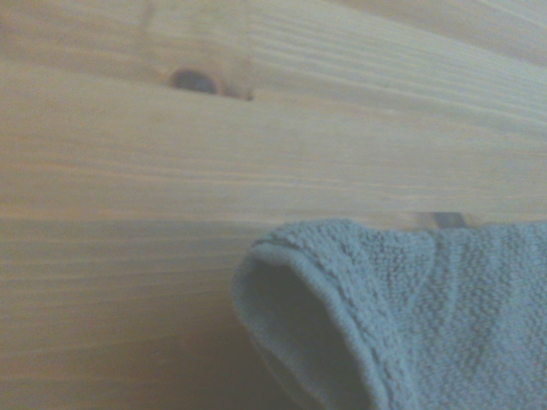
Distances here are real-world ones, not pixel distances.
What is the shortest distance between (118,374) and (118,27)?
120 millimetres

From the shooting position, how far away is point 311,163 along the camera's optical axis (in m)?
0.222

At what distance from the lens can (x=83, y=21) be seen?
181 mm

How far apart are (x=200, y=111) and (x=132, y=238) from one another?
57 mm

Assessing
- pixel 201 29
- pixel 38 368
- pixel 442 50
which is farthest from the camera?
pixel 442 50

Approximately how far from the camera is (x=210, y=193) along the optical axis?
7.58 inches

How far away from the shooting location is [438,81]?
0.925ft

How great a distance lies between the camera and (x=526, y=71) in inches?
13.32

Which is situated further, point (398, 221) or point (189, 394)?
point (398, 221)

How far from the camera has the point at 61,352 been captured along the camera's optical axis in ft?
0.507

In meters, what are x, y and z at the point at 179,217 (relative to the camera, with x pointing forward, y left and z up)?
(0.184, 0.033, -0.002)

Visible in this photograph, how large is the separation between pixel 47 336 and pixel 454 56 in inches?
10.03

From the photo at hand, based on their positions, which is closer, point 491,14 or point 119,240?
point 119,240

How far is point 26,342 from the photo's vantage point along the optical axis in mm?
151

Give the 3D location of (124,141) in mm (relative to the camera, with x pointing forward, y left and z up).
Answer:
(179, 51, 24)

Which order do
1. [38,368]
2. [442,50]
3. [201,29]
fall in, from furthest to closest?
[442,50] → [201,29] → [38,368]

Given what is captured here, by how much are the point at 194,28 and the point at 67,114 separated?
6.4 cm

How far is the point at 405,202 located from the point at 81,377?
0.161 metres

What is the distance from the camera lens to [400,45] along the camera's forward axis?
273 mm

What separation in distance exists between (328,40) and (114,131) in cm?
11.7

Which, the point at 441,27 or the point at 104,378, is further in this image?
the point at 441,27

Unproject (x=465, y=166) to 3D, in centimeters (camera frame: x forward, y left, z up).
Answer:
(27.9, -10.4, 2.4)

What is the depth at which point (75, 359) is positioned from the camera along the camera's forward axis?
156 mm
